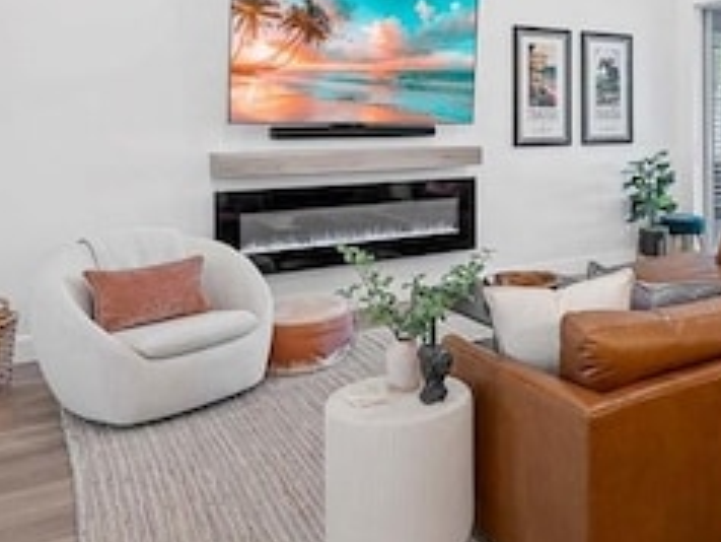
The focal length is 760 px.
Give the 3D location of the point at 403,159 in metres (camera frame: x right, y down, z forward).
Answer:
(0.34, -0.79, 5.39)

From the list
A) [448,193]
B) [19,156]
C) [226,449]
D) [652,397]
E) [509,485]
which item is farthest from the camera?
[448,193]

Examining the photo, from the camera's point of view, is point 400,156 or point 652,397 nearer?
point 652,397

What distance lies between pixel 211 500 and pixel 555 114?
4072 millimetres

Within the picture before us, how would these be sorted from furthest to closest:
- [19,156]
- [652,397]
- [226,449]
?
[19,156] → [226,449] → [652,397]

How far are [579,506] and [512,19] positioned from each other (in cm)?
456

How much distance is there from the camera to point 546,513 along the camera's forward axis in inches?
85.2

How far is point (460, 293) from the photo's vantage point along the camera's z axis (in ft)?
7.62

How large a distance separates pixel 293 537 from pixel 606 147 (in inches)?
179

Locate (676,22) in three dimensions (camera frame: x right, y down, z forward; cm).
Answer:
(292, -228, 632)

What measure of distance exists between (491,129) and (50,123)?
9.36 ft

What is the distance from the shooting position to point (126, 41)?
481cm

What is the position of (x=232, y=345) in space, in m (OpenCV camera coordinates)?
(-0.52, 0.31, 3.95)

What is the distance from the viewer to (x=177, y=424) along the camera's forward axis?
3850 millimetres

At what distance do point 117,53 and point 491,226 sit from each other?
2800 mm

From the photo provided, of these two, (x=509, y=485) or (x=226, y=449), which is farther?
(x=226, y=449)

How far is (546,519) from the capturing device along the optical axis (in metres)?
2.17

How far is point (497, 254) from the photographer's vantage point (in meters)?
6.04

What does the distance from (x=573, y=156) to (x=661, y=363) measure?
4.33m

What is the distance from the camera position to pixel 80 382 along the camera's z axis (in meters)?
3.80

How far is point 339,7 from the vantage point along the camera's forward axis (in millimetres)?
5101

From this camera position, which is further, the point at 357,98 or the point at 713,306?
the point at 357,98

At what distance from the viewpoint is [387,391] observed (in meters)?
2.37
